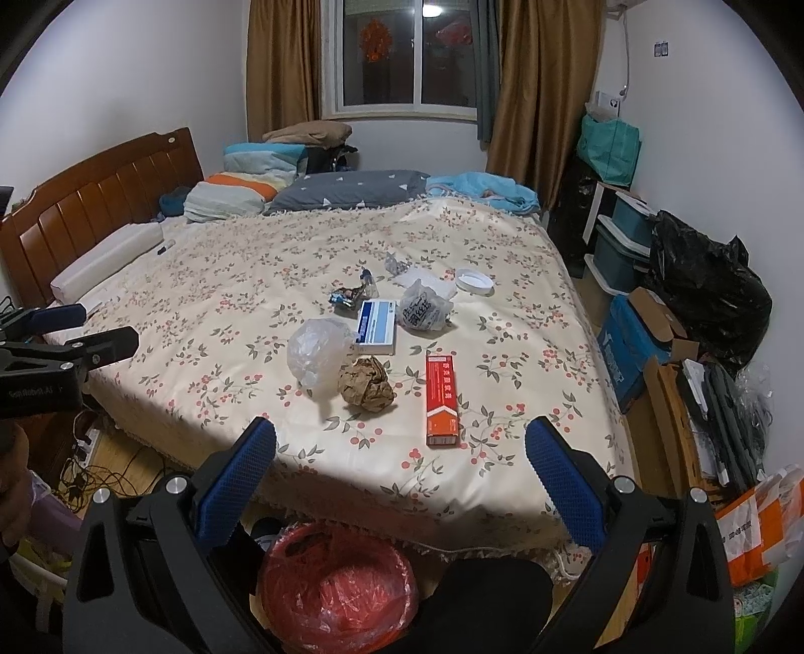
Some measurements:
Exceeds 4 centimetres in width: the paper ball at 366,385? Yep.
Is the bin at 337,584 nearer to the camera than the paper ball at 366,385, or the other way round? The closer one is the paper ball.
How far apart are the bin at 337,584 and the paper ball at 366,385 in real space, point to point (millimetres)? It comes to 655 millimetres.
